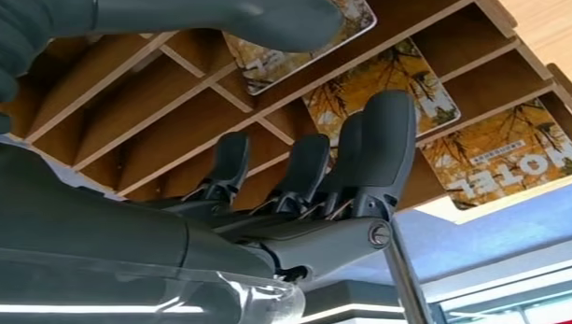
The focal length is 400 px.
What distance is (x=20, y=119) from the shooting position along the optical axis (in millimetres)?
192

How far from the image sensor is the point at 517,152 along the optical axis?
178mm

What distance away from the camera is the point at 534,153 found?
0.175m

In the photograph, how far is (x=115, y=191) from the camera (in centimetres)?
20.9

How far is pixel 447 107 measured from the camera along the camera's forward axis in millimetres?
155

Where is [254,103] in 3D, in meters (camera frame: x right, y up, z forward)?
(-0.013, 0.026, 0.176)

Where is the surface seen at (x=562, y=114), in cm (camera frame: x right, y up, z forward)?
(13.0, 2.2, 17.8)

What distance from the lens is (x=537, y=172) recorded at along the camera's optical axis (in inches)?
6.81

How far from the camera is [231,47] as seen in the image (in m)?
0.160

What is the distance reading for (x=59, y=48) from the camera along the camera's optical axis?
0.666 ft

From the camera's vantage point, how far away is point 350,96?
175mm
